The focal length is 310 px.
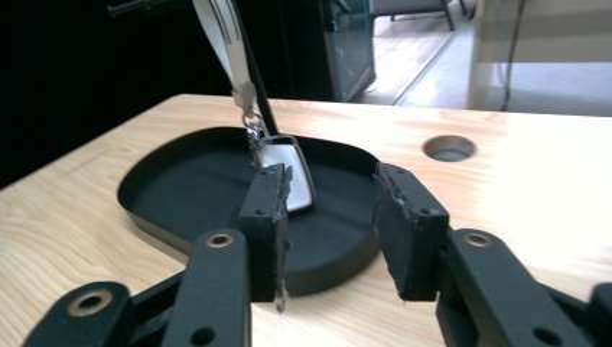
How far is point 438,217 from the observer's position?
71mm

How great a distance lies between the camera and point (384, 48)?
2.686 metres

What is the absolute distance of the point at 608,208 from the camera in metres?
0.222

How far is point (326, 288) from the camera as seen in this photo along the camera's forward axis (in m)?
0.212

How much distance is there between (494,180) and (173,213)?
30.4 cm

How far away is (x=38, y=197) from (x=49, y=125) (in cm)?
73.8

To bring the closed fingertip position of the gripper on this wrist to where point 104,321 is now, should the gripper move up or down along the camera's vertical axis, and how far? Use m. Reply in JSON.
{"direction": "down", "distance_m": 0.018}

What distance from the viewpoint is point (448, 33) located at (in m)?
2.684

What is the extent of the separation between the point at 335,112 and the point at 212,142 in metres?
0.171

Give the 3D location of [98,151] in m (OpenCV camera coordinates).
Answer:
(-0.332, -0.035, 0.500)

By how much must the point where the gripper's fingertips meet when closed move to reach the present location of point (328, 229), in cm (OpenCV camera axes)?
(1.0, 3.9, 14.6)

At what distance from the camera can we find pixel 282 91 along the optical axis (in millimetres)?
1620

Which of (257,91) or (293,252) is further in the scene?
(257,91)

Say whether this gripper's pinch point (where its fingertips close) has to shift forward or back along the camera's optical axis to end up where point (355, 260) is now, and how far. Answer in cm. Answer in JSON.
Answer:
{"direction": "forward", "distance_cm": 9.6}

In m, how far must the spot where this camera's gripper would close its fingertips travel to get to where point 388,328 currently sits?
0.120

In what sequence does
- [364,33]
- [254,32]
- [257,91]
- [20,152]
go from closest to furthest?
[257,91] < [20,152] < [254,32] < [364,33]

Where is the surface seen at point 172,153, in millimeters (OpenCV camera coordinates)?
(-167, -24, 392)

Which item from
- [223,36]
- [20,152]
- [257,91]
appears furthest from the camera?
[20,152]

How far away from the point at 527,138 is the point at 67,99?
121.9 cm

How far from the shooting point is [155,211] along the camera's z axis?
13.00 inches

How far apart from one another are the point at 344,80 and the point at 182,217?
5.083ft

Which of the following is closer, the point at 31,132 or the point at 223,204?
the point at 223,204

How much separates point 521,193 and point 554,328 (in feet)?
0.798

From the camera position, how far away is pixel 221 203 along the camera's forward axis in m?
0.318

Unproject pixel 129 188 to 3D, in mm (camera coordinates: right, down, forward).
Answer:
(-194, 17, 344)

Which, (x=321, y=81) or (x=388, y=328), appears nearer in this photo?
(x=388, y=328)

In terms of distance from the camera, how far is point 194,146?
0.403m
